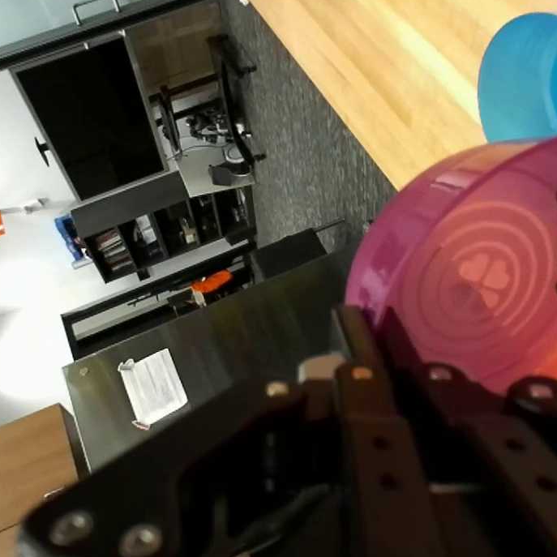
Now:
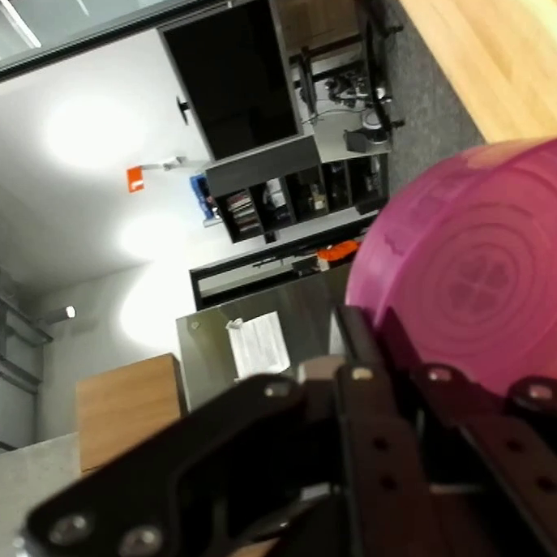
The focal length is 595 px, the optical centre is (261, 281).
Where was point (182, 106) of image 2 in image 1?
[42, 147]
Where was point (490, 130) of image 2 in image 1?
[390, 167]
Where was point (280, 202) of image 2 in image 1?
[151, 238]
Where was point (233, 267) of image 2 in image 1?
[107, 307]
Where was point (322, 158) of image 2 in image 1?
[189, 192]
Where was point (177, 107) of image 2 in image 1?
[35, 148]
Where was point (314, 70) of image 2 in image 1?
[174, 109]
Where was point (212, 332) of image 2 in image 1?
[95, 378]
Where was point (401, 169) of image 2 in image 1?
[266, 199]
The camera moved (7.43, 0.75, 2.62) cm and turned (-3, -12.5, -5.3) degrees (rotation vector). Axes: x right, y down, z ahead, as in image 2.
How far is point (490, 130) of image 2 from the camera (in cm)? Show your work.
Same point in image 1: (390, 167)
Lens distortion: small
Without the rotation = (390, 167) rotated by (3, 12.5, 5.3) degrees = (550, 144)
Shift in x = 550 - 490 = 60 px
Pixels from centre = 550 - 261 = 289 px
Depth = (focal length * move right - pixels from centre * move ahead) / shift = (595 * 7.43 - 289 * 2.62) / 60 = (4420.85 - 757.18) / 60 = 3663.67 / 60 = 61.1 cm
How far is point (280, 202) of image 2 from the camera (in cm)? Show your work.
Same point in image 1: (151, 238)
Lens distortion: small
Without the rotation = (151, 238) rotated by (3, 12.5, 5.3) degrees = (287, 203)
Shift in x = 287 - 280 = 7 px, too small to triangulate
Depth by eye ~ 530.9 cm
